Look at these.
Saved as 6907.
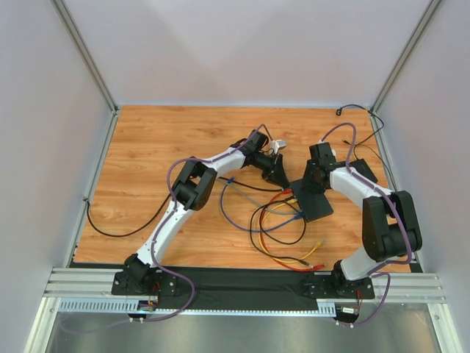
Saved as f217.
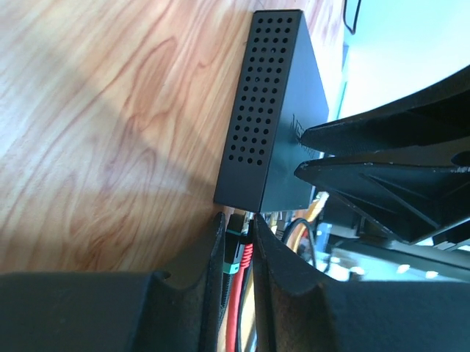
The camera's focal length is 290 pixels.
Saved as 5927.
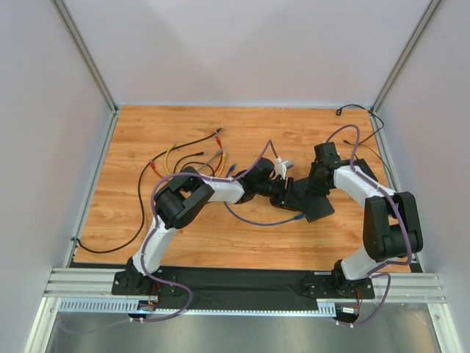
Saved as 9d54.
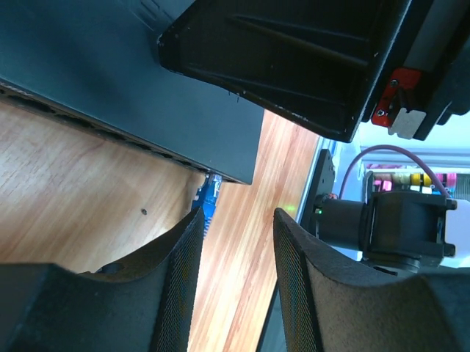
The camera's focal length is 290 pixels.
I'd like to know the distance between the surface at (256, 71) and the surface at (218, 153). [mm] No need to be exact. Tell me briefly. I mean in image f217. Estimated: 44mm.
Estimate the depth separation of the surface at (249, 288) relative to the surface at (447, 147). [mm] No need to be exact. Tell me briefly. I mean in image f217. Around 97mm deeper.
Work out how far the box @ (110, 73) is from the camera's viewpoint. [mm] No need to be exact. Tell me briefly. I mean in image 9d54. 101mm.
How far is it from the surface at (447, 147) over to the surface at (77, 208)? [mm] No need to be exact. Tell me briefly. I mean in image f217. About 149mm, straight-line.
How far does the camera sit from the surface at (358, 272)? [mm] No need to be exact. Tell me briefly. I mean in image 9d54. 71mm or so.
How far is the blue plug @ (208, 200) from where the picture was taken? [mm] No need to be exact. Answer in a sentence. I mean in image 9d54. The depth is 171mm.
